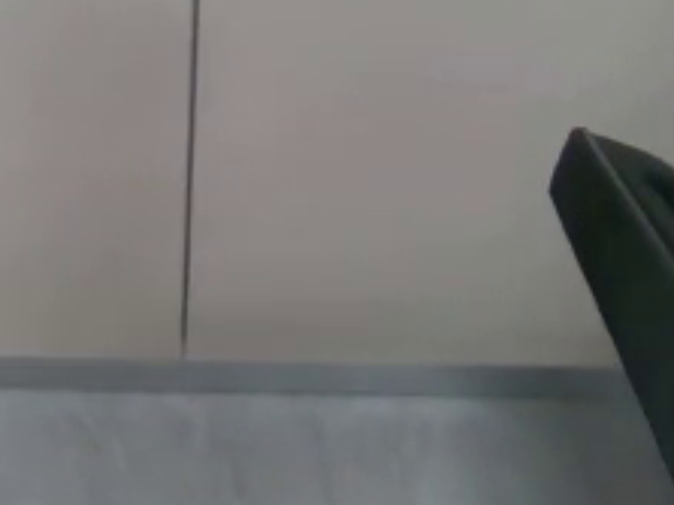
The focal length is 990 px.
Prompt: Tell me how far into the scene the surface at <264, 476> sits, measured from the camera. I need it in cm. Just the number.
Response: 83.0

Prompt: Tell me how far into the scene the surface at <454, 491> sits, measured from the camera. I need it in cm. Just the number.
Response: 85.4

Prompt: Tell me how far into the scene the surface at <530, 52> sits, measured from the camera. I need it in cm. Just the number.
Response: 58.9

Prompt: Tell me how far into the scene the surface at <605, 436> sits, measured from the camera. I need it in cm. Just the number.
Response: 91.5

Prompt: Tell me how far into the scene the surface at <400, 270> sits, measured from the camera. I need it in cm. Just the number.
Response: 71.5

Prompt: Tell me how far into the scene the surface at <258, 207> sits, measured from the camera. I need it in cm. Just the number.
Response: 64.8

